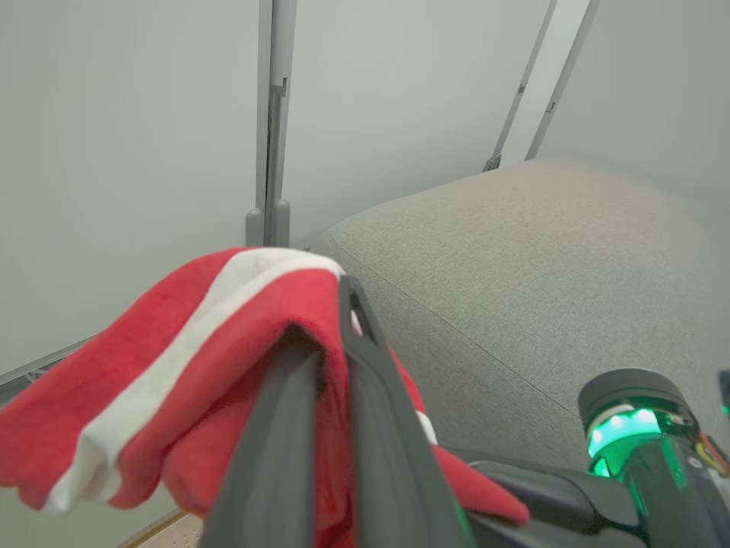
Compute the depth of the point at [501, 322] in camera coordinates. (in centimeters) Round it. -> That's 44 centimeters.
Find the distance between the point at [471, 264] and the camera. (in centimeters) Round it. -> Approximately 52 centimeters.
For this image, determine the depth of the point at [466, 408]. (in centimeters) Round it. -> The depth is 43 centimeters.
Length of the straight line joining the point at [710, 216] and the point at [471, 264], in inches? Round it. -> The distance is about 36 inches.
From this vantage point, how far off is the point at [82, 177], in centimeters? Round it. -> Depth: 51 centimeters.
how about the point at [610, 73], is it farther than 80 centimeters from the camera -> yes
